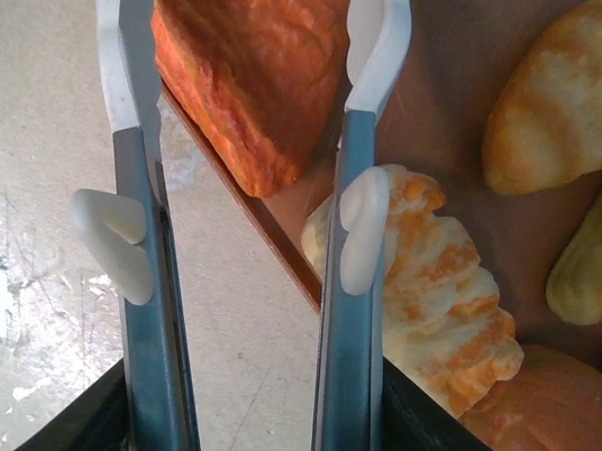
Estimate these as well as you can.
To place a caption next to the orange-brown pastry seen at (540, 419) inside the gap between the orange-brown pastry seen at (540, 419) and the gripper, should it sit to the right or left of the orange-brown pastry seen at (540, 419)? left
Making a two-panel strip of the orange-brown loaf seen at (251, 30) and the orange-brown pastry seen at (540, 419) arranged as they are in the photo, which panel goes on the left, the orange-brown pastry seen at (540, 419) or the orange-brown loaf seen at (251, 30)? the orange-brown loaf
